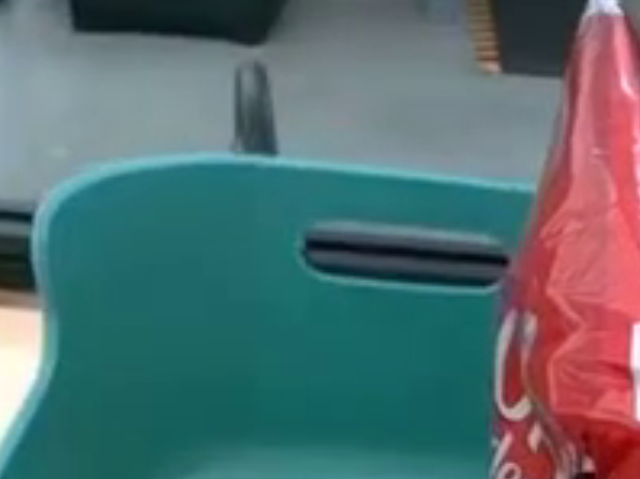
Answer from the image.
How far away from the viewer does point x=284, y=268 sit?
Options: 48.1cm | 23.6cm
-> 23.6cm
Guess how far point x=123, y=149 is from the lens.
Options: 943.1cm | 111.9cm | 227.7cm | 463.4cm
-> 227.7cm
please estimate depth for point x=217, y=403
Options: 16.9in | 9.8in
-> 9.8in
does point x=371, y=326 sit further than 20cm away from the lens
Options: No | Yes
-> Yes
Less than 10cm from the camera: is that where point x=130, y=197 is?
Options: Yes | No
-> No
